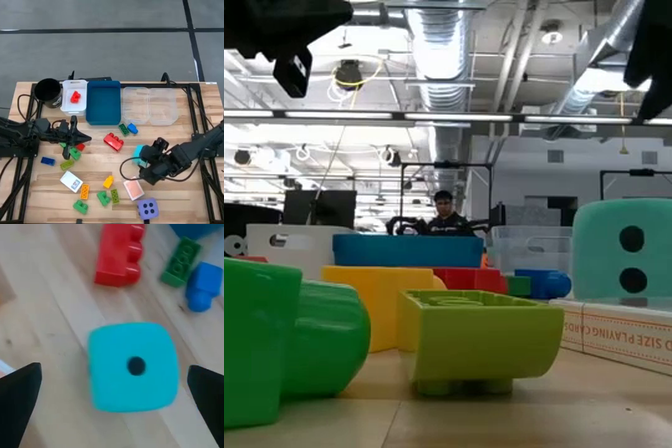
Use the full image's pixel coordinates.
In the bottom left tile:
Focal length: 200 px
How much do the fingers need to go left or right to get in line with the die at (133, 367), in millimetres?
right 21mm
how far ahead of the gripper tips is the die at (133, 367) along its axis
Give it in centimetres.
6cm
